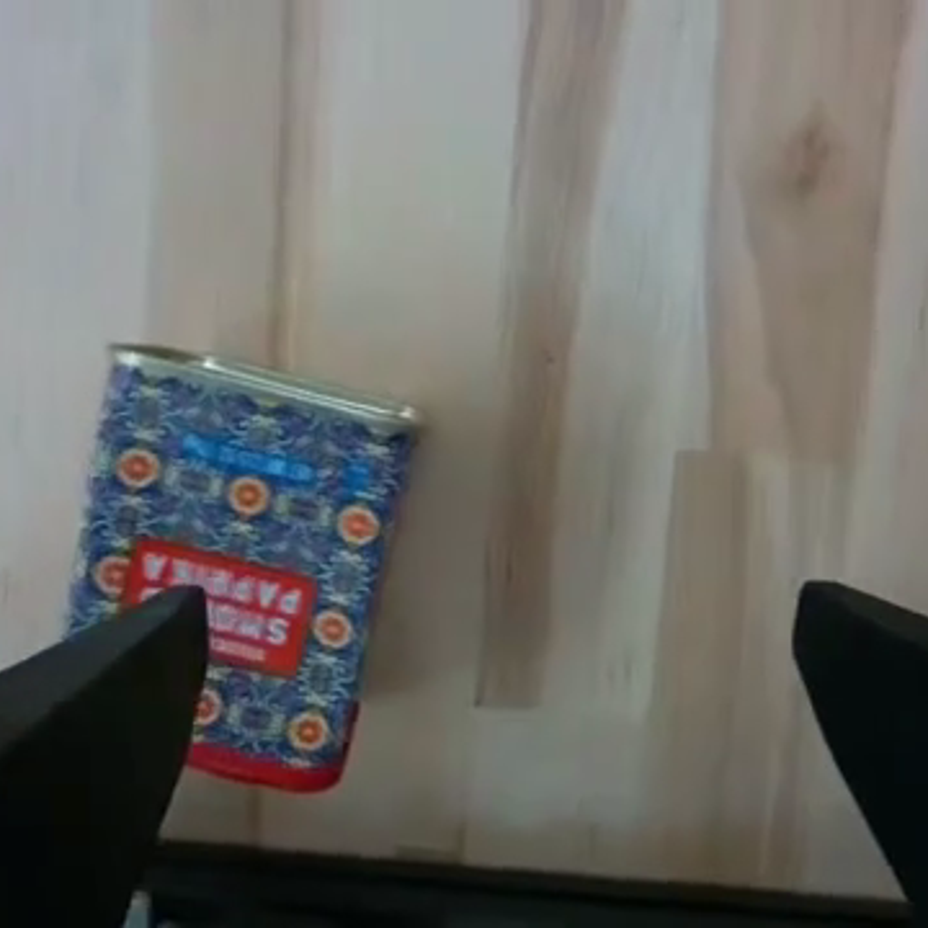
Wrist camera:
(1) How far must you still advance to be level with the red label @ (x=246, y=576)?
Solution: Something like 2.0 inches.
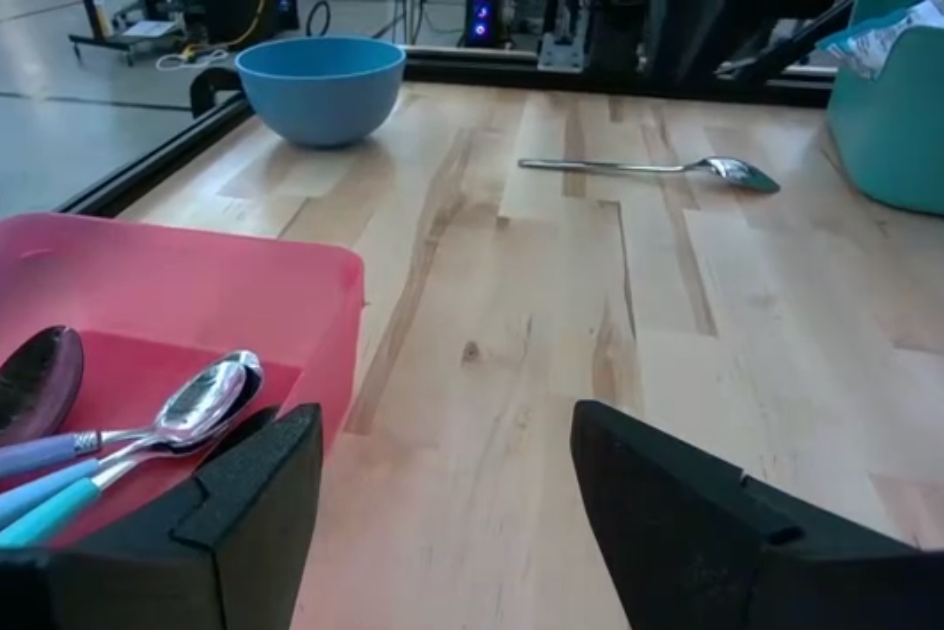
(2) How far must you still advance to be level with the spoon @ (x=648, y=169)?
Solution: Something like 15.8 inches.
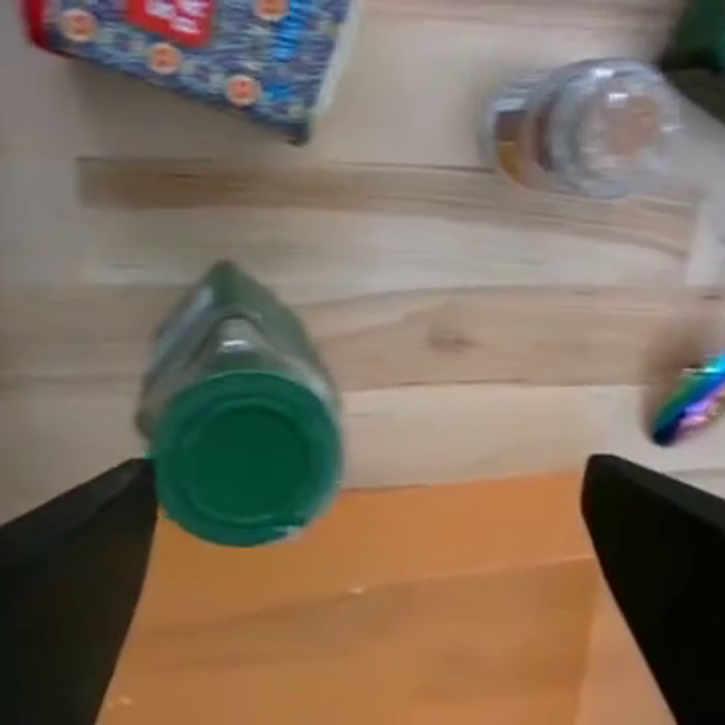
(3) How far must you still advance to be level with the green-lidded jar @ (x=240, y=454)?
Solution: Something like 1.1 inches.
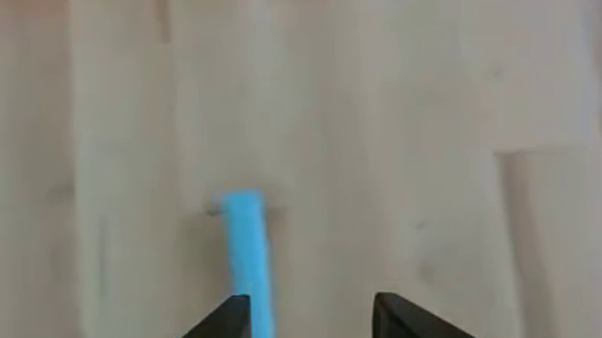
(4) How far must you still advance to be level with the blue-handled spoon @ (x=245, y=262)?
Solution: Something like 4.2 inches.
